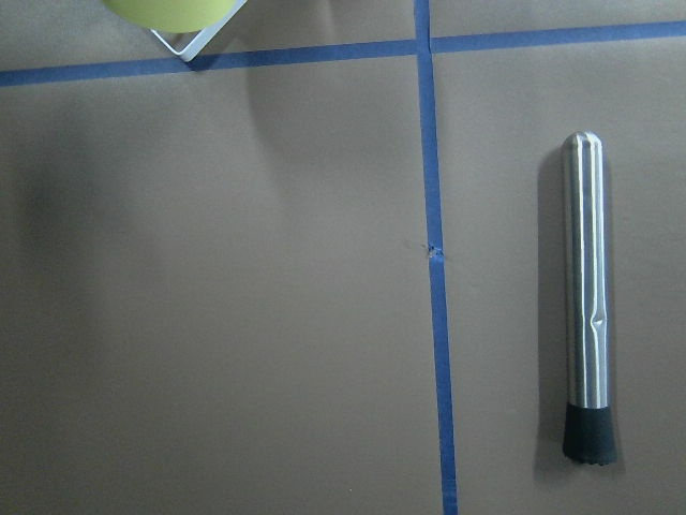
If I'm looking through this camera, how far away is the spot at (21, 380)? About 34.3 cm
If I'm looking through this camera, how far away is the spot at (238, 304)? About 33.8 cm
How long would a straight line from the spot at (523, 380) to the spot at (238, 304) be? About 20.0 cm
